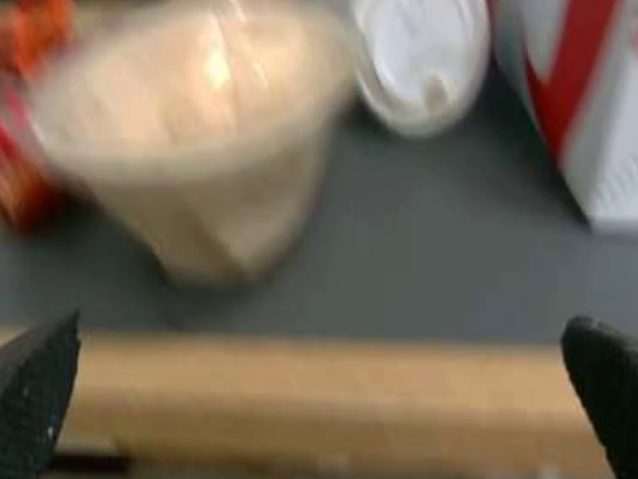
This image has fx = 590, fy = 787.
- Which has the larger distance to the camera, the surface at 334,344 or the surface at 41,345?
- The surface at 334,344
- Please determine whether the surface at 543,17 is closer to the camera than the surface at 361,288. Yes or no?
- No
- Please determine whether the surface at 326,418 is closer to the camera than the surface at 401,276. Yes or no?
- Yes
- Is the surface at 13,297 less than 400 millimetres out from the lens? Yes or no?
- Yes
